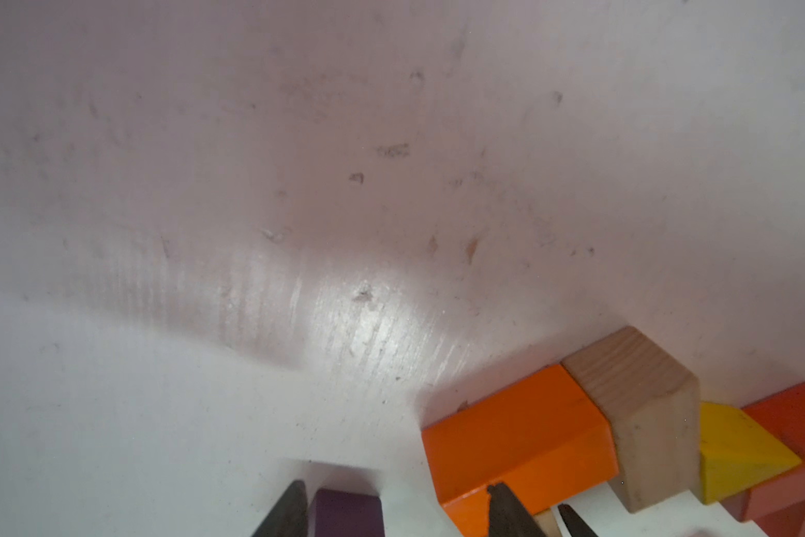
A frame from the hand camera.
- Longest side of the orange brick @ (532, 438) — how long (cm)?
- Probably 5.9 cm.
- Work out how far the orange brick @ (532, 438) is from the camera's viewpoint. Measure in cm.
- The orange brick @ (532, 438) sits about 11.4 cm away.
